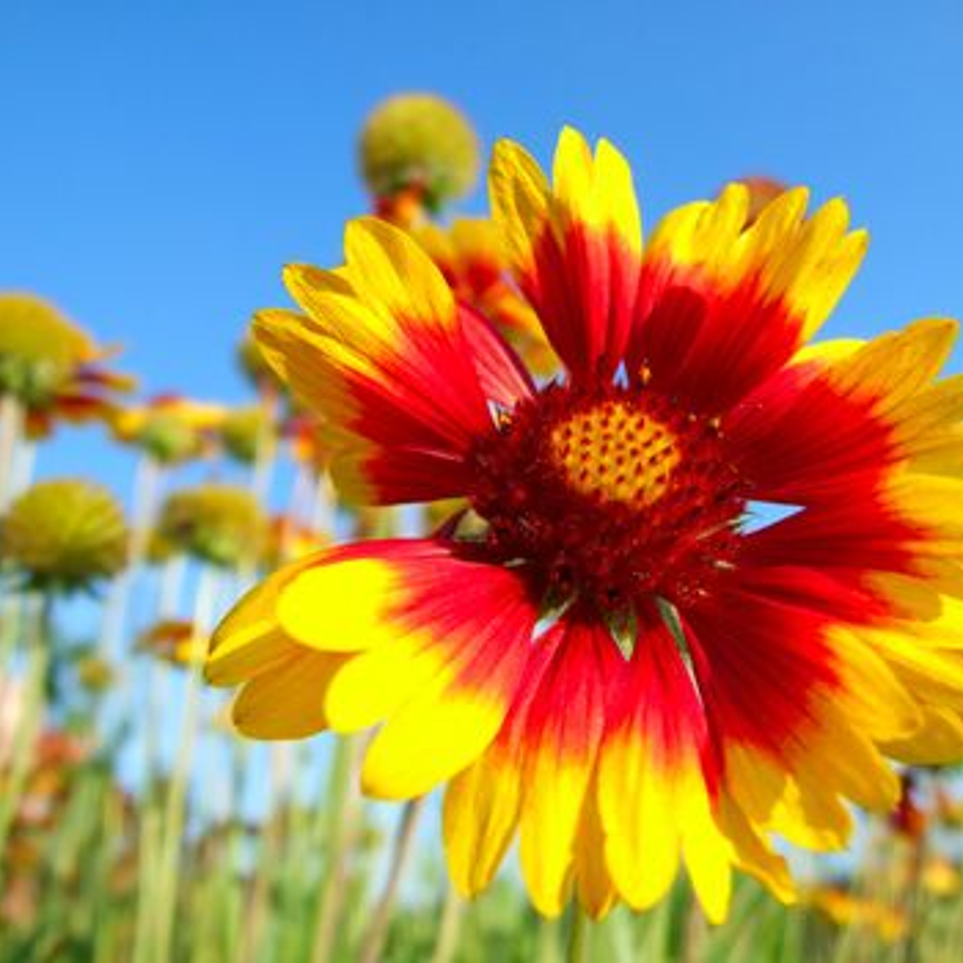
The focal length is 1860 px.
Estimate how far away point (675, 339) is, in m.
0.182
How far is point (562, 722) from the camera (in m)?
0.156
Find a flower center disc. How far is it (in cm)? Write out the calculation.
Pixel: (609, 496)
Opposite edges: (474, 463), (733, 524)
Apparent size = sqrt((733 - 474)^2 + (524 - 463)^2) = 266 px
True size: about 2.4 cm
Depth = focal length * true size / apparent size = 1860 * 2.4 / 266 = 16.8 cm
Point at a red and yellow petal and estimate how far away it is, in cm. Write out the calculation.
Pixel: (381, 656)
Opposite edges: (213, 653), (526, 658)
Apparent size = sqrt((526 - 213)^2 + (658 - 653)^2) = 313 px
True size: about 2.6 cm
Depth = focal length * true size / apparent size = 1860 * 2.6 / 313 = 15.5 cm
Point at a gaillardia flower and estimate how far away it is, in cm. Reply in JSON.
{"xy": [636, 546], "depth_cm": 16.5}
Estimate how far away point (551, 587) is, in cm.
16.6
